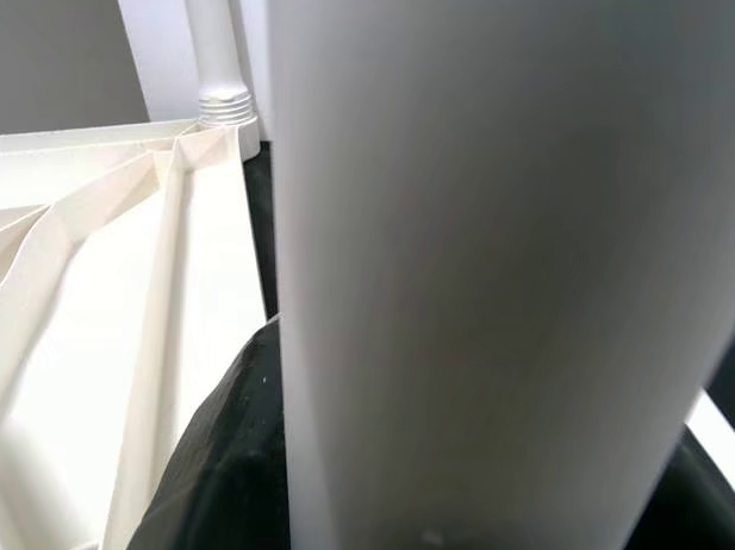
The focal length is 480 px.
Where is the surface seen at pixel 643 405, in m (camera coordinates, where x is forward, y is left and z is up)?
(0.061, -0.035, -0.017)

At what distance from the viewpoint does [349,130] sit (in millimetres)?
52

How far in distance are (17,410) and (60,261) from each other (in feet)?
0.478

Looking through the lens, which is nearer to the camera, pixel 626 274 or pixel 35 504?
pixel 626 274

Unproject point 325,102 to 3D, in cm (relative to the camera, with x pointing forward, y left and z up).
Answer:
(5.2, 0.5, 1.9)

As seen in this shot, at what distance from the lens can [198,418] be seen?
2.65 inches

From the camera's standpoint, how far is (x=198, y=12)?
0.409m

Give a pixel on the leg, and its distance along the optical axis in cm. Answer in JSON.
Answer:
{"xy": [490, 273], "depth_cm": 5.2}

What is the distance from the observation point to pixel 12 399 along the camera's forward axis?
22.4cm

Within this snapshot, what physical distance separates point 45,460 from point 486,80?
22.0 cm

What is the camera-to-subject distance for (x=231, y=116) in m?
0.439

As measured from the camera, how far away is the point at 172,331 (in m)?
0.251

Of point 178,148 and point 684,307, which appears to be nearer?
point 684,307

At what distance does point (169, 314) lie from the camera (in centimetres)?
26.3

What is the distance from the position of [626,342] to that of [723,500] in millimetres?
28

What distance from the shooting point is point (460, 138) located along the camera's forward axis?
4.8cm

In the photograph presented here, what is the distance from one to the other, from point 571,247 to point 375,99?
0.026 m

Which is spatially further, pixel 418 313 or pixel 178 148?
pixel 178 148
